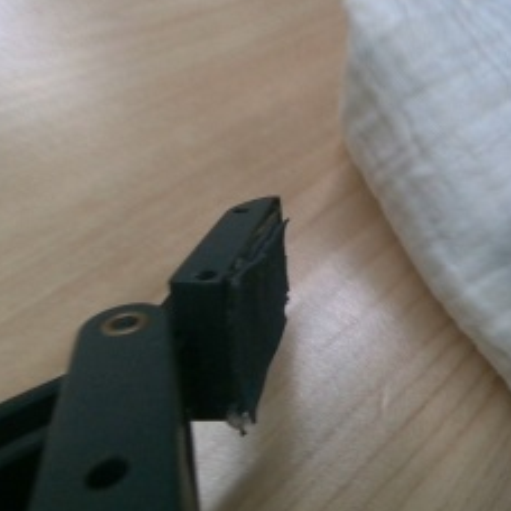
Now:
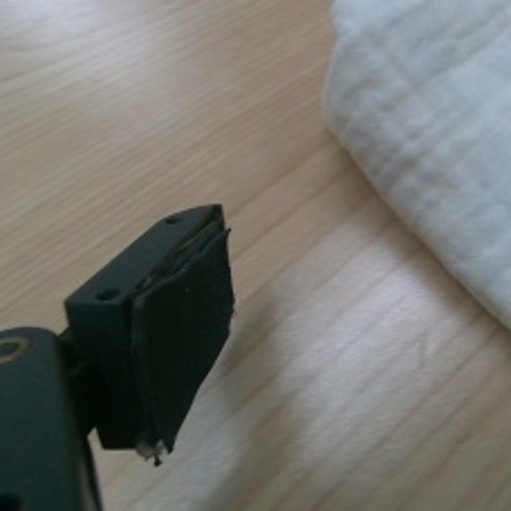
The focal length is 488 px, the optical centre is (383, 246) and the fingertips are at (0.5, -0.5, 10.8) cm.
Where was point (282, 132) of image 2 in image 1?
[244, 188]
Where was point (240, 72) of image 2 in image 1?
[202, 128]
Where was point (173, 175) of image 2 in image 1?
[133, 226]
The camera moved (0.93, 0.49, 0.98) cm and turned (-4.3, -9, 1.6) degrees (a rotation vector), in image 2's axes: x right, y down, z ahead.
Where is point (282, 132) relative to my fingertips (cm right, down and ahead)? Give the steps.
Match in image 1: (244, 188)
Lens distortion: small
Without the rotation = (244, 188) rotated by (4.3, 9, -1.6) degrees = (321, 156)
Shift in x = 321 - 282 = 39 px
Pixels from centre = 321 - 383 = -62 px
Depth = (focal length * move right - pixels from centre * move ahead) / shift = (488 * 0.93 - (-62) * 0.98) / 39 = (453.84 - (-60.76)) / 39 = 514.6 / 39 = 13.2 cm
Right of the camera = (x - centre x) * depth / focal length = (282 - 383) * 13.2 / 488 = -2.7 cm
Down from the camera = (y - centre y) * depth / focal length = (132 - 246) * 13.2 / 488 = -3.1 cm
From the fingertips = (right, down, depth) - fingertips = (-2.7, -3.1, 13.2) - (0.5, -0.5, 10.8) = (-3.2, -2.6, 2.4) cm
Would closing now pinch that exact spot? no
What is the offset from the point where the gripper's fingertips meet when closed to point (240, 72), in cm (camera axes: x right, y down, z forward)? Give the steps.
Match in image 1: (202, 128)
Lens distortion: small
Without the rotation = (202, 128) rotated by (4.3, 9, -1.6) degrees = (279, 99)
Shift in x = 279 - 240 = 39 px
Pixels from centre = 279 - 383 = -104 px
Depth = (focal length * move right - pixels from centre * move ahead) / shift = (488 * 0.93 - (-104) * 0.98) / 39 = (453.84 - (-101.92)) / 39 = 555.76 / 39 = 14.3 cm
Right of the camera = (x - centre x) * depth / focal length = (240 - 383) * 14.3 / 488 = -4.2 cm
Down from the camera = (y - centre y) * depth / focal length = (72 - 246) * 14.3 / 488 = -5.1 cm
From the fingertips = (right, down, depth) - fingertips = (-4.2, -5.1, 14.3) - (0.5, -0.5, 10.8) = (-4.7, -4.6, 3.5) cm
Would closing now pinch that exact spot? no
